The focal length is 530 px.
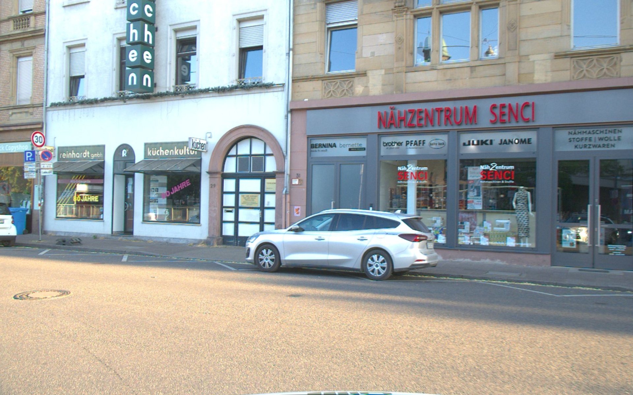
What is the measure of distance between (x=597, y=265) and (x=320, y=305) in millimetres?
8975

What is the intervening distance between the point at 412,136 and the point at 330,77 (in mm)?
3251

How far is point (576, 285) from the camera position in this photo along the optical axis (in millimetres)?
11366

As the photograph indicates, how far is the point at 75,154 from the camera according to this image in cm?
2180

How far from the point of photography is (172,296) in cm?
859

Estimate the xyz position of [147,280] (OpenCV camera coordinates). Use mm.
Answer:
(-3382, 1609, 10366)

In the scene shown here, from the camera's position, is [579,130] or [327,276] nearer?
[327,276]

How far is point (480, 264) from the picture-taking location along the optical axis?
46.7 ft

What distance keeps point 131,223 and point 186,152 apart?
17.5ft

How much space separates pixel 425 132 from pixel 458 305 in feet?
27.2

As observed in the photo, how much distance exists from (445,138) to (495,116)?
59.0 inches

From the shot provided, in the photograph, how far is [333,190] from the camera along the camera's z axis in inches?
662

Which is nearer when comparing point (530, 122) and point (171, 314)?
point (171, 314)

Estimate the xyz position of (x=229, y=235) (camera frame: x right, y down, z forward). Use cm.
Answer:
(-323, 138, 1866)

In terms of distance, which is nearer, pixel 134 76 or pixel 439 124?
pixel 439 124

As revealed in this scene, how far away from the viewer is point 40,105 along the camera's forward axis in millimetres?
22607

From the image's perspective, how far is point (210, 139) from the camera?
18804 millimetres

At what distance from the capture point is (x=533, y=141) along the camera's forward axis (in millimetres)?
14340

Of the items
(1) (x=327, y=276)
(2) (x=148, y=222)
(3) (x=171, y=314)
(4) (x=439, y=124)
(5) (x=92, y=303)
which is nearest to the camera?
(3) (x=171, y=314)

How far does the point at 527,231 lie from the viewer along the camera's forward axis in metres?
15.0

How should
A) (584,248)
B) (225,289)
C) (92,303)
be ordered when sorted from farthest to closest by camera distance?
(584,248) > (225,289) > (92,303)

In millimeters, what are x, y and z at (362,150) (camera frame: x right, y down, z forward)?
(1253, -1298, 16523)

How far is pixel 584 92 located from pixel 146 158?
48.7 feet
